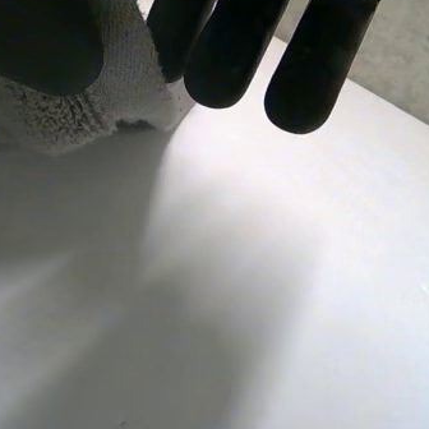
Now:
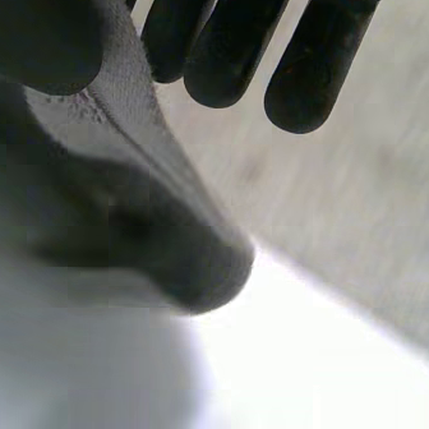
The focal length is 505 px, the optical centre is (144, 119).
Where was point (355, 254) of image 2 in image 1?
out of view
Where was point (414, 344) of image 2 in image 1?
out of view
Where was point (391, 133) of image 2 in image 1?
out of view
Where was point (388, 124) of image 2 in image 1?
out of view
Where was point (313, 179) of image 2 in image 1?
[423, 19]
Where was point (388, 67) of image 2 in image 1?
out of view
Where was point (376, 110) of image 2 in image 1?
out of view
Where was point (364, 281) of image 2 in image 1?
out of view
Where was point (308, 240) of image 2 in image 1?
[414, 78]
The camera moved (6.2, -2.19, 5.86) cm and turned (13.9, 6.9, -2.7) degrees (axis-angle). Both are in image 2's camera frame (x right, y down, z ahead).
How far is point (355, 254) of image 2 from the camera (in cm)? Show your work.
In image 1: out of view, so can't triangulate
Estimated depth ≈ 53.6 cm
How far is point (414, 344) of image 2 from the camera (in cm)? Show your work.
In image 1: out of view, so can't triangulate
Estimated depth ≈ 51.1 cm
